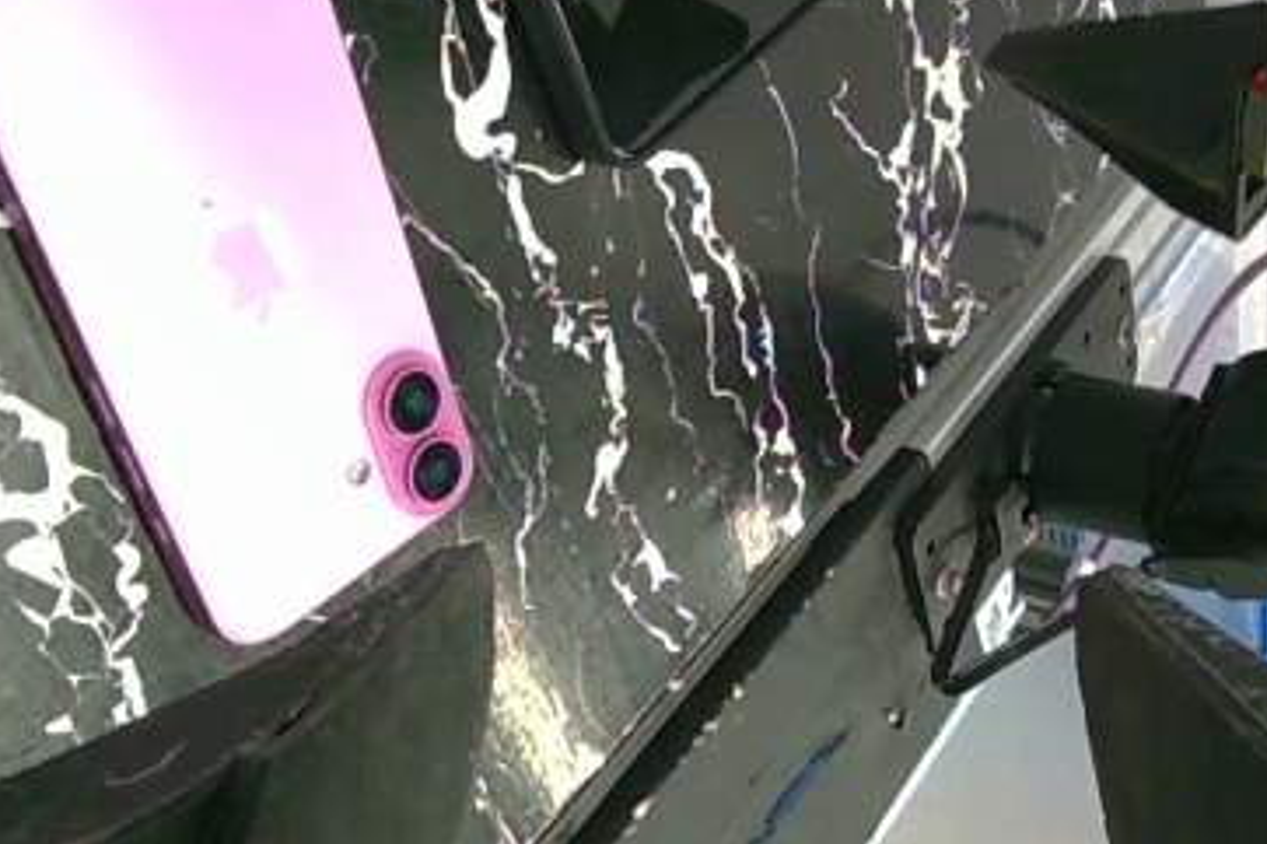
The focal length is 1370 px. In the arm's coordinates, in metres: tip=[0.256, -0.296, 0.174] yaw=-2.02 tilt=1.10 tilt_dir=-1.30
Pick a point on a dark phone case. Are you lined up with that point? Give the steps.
Dark phone case: pixel (537, 15)
Spot straight below the gripper: (35, 389)
Error right in the picture ≈ 0.116 m
Error up in the picture ≈ 0.067 m
Picture right, in the arm's axes = (cos(yaw), sin(yaw)) = (cos(-2.02), sin(-2.02)) = (-0.434, -0.901)
Picture up, in the arm's axes = (-sin(yaw), cos(yaw)) = (0.901, -0.434)
Move = error right · picture right + error up · picture up = 0.116 · (-0.434, -0.901) + 0.067 · (0.901, -0.434) = (0.010, -0.134) m
Target = tip + move = (0.256, -0.296) + (0.010, -0.134) = (0.266, -0.430) m
Length of the move = √(0.010² + (-0.134)²) = 0.134 m
Lined up (within 0.02 m)? 0.134 ≥ 0.02, so no
